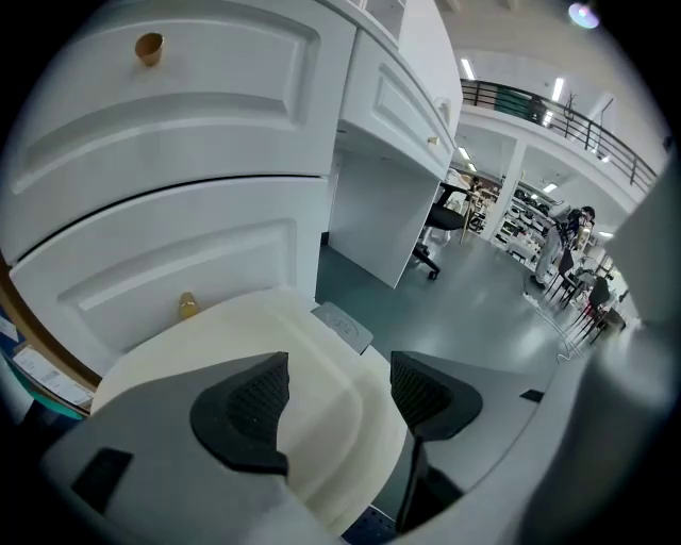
Input: Taking the cream trash bin lid at column 266, row 341 as the reference, how far behind it is the spot at column 312, row 132 in depth?
(A) 0.3 in (B) 1.1 in (C) 0.6 in (D) 0.2 in
Output: B
Input: in the picture how much farther away the spot at column 413, row 276 is than the spot at column 312, row 341
(A) 80.7 in (B) 37.8 in (C) 17.7 in
Output: B
Input: What distance is the spot at column 333, row 331 from the camera at?
(A) 2.8 in (B) 6.0 in
Output: B
Input: what depth is the spot at column 241, row 294 at
(A) 12.9 in (B) 7.8 in (C) 35.4 in (D) 21.4 in
Output: B
Input: What distance separates the spot at column 264, row 314 from the camera?
(A) 3.1 in (B) 5.1 in
Output: B
Input: Guess how far the spot at column 271, row 144 is from the lens.
(A) 8.1 in (B) 5.0 in
Output: B
